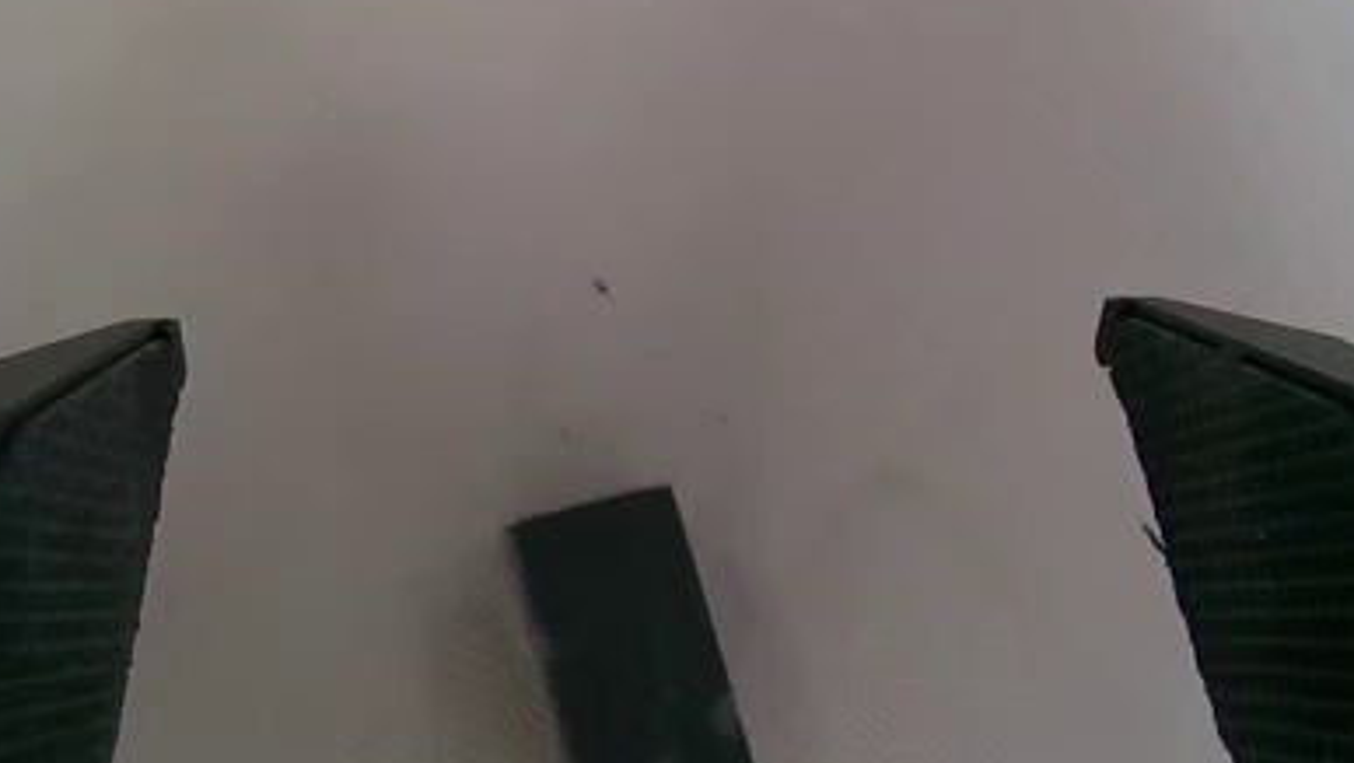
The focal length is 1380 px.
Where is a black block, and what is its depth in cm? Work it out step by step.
Pixel: (638, 687)
Edge pixels: (555, 713), (726, 662)
Apparent size = √((726 − 555)² + (713 − 662)²) = 178 px
True size ≈ 1.5 cm
Depth = focal length × true size ÷ apparent size = 1380 × 1.5 ÷ 178 = 11.6 cm
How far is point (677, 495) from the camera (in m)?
0.12
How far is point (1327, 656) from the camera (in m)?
0.07
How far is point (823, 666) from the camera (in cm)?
11.4
